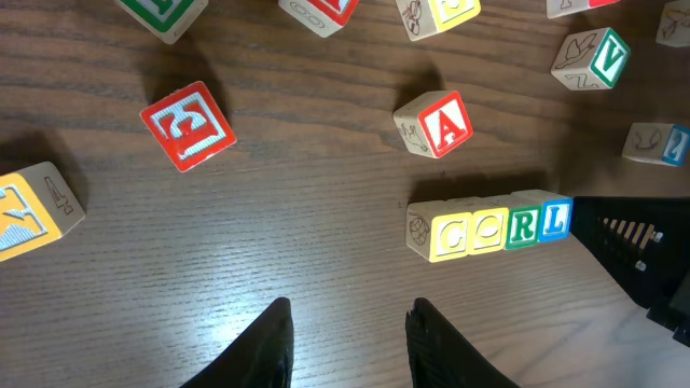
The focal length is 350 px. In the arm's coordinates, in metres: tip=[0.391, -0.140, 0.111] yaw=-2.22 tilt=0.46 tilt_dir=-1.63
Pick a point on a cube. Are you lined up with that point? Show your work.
Cube: at (41, 211)
Where the gripper would land: (268, 212)
Offset right in the picture ≈ -0.093 m
Offset up in the picture ≈ 0.016 m
Picture right, in the arm's axes = (cos(yaw), sin(yaw)) = (cos(-2.22), sin(-2.22)) = (-0.605, -0.797)
Picture up, in the arm's axes = (-sin(yaw), cos(yaw)) = (0.797, -0.605)
Move = offset right × picture right + offset up × picture up = -0.093 × (-0.605, -0.797) + 0.016 × (0.797, -0.605) = (0.069, 0.064) m
New position = tip + move = (0.391, -0.140) + (0.069, 0.064) = (0.460, -0.076) m
Distance to move = √(0.069² + 0.064²) = 0.094 m
Lined up (within 0.02 m)? 0.094 ≥ 0.02, so no
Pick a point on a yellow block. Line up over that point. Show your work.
Yellow block: at (490, 220)
Where the gripper would land: (268, 212)
Offset right in the picture ≈ 0.136 m
Offset up in the picture ≈ -0.010 m
Picture right, in the arm's axes = (cos(yaw), sin(yaw)) = (cos(-2.22), sin(-2.22)) = (-0.605, -0.797)
Picture up, in the arm's axes = (-sin(yaw), cos(yaw)) = (0.797, -0.605)
Move = offset right × picture right + offset up × picture up = 0.136 × (-0.605, -0.797) + (-0.010) × (0.797, -0.605) = (-0.090, -0.102) m
New position = tip + move = (0.391, -0.140) + (-0.090, -0.102) = (0.301, -0.242) m
Distance to move = √((-0.090)² + (-0.102)²) = 0.136 m
Already lined up (within 0.02 m)? 0.136 ≥ 0.02, so no
